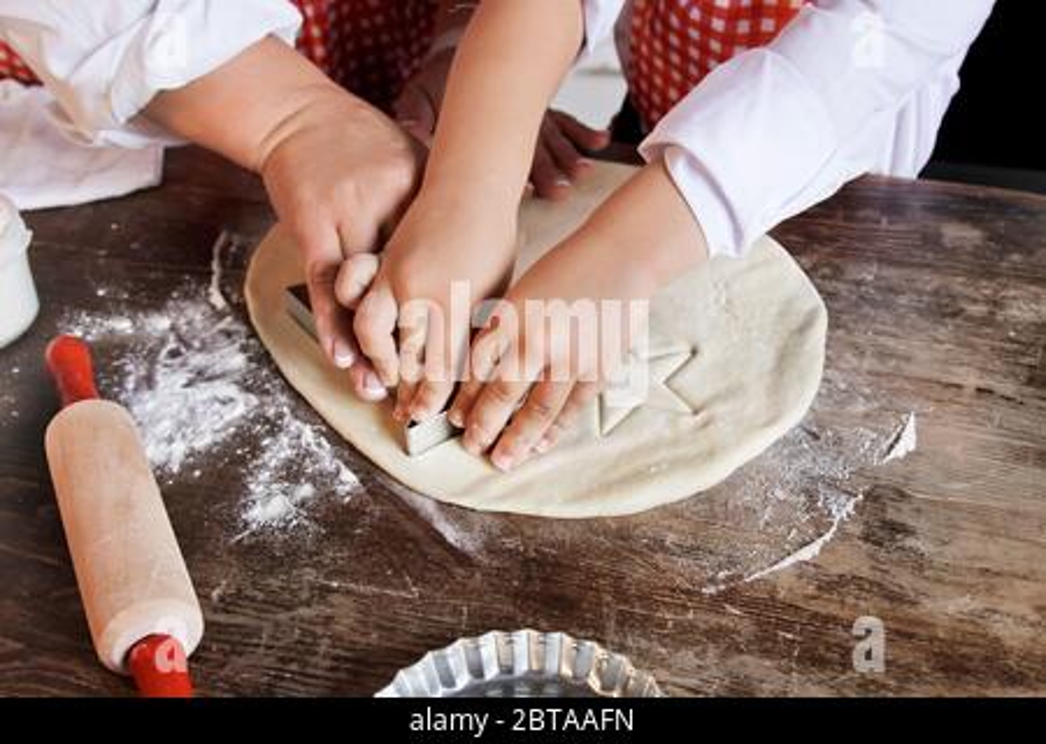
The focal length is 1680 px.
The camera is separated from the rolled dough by 0.902 meters.
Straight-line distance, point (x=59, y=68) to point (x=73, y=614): 0.334 meters.
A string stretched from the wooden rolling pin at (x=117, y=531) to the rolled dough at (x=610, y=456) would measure 0.261 meters.
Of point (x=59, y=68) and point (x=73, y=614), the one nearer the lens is point (x=73, y=614).
